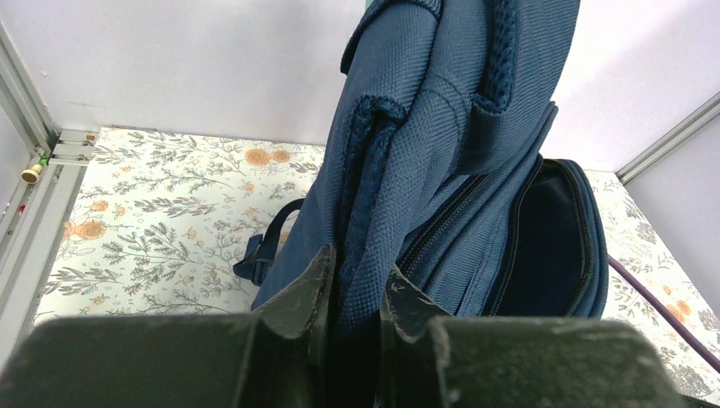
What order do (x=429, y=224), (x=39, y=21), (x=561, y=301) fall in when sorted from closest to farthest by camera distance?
(x=429, y=224)
(x=561, y=301)
(x=39, y=21)

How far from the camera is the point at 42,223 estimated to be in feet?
1.545

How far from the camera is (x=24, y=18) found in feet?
1.410

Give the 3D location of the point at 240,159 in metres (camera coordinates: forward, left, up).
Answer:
(0.607, 0.202, 0.081)

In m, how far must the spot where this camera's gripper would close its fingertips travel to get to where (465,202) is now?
0.053

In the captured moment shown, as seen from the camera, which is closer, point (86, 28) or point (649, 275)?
point (86, 28)

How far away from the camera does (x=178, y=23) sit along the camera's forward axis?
0.460m

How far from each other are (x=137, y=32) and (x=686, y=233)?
42.80 inches

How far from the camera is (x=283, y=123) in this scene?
621 mm

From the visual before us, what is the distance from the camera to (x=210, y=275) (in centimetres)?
47.8

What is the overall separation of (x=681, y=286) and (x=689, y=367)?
18.8cm

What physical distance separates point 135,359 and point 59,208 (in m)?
0.599

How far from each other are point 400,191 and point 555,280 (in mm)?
175

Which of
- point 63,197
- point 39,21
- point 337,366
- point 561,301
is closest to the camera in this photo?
point 337,366

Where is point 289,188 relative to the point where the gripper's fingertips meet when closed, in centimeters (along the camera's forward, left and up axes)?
(45.1, 11.6, 5.1)

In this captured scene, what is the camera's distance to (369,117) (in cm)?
9.5

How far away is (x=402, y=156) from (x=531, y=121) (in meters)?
0.055

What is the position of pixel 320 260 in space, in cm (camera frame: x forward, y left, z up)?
(11.4, 1.3, -1.6)

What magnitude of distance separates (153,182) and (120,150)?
8.0 cm

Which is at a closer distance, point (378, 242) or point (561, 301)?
point (378, 242)

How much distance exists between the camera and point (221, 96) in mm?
558

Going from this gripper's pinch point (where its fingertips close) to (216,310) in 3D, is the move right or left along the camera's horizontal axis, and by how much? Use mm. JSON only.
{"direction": "left", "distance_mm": 180}

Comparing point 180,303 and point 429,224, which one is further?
point 180,303

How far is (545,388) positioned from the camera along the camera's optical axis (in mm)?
30

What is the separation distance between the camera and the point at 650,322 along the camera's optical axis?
2.138 feet

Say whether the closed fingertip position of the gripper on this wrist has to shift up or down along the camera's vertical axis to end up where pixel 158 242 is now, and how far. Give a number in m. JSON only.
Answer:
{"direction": "down", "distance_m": 0.028}

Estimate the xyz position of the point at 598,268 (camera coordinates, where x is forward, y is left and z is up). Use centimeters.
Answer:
(22.1, -14.5, -3.7)
